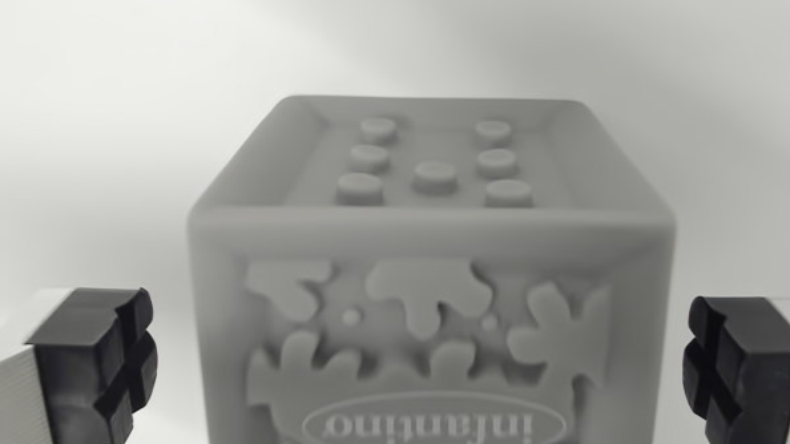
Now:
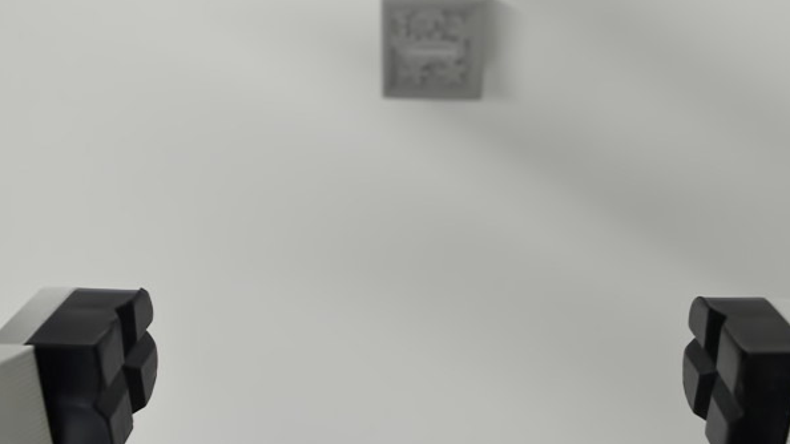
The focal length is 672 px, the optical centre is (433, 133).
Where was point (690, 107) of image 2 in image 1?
out of view
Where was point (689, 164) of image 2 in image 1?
out of view
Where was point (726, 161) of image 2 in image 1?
out of view
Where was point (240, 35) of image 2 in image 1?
out of view
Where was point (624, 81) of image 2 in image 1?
out of view
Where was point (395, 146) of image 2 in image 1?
out of view
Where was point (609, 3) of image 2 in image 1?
out of view
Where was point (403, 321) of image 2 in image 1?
out of view
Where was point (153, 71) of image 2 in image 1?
out of view
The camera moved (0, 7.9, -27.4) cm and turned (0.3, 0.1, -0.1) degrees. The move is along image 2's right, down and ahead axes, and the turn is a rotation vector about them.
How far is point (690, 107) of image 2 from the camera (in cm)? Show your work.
Match in image 1: out of view, so can't triangulate
Depth ≈ 41.4 cm
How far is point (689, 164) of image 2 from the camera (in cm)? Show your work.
Match in image 1: out of view, so can't triangulate
Depth ≈ 42.3 cm
